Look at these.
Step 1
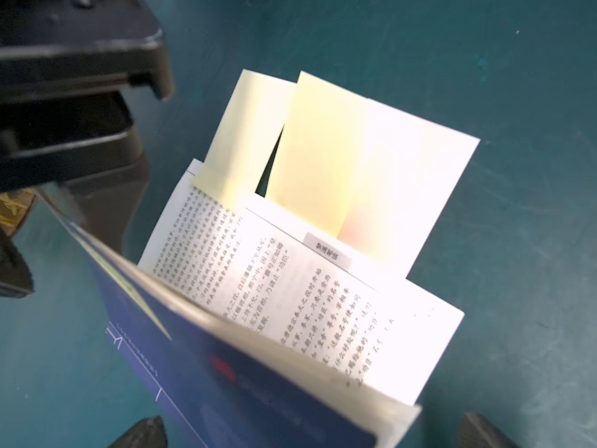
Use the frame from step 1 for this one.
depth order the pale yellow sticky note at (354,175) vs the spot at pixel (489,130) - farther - The pale yellow sticky note at (354,175).
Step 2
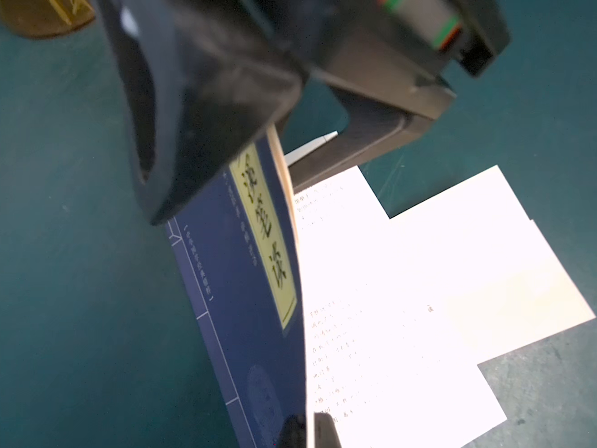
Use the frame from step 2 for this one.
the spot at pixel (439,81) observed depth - 8.6 cm.
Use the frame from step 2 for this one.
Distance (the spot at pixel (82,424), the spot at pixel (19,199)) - 15.5 cm.
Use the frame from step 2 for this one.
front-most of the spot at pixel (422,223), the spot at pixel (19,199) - The spot at pixel (422,223).
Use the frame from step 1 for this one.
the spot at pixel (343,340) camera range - 13.8 cm.
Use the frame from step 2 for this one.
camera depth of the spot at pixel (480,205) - 17.8 cm.
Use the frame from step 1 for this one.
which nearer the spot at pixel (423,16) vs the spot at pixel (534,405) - The spot at pixel (534,405).
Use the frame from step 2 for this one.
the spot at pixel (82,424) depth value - 17.8 cm.
